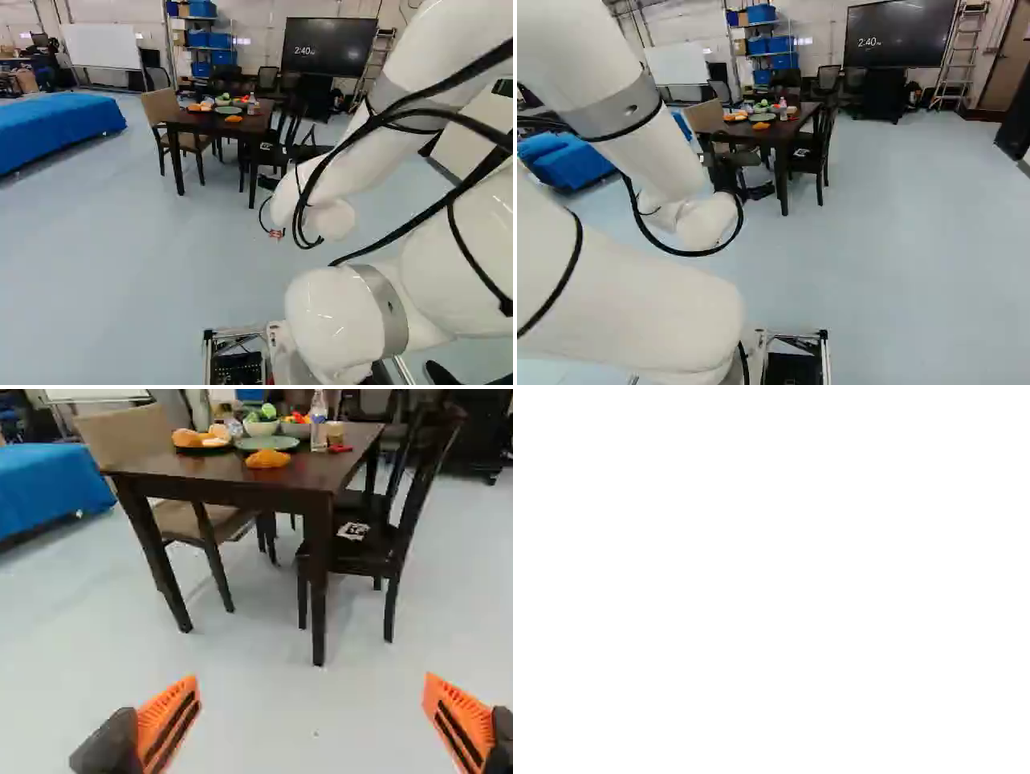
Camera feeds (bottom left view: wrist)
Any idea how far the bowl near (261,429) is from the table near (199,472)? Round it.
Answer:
21 inches
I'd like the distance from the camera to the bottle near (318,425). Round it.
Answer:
42 inches
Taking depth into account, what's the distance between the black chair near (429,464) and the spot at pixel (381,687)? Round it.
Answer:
30 inches
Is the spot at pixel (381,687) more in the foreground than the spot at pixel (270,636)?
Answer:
yes
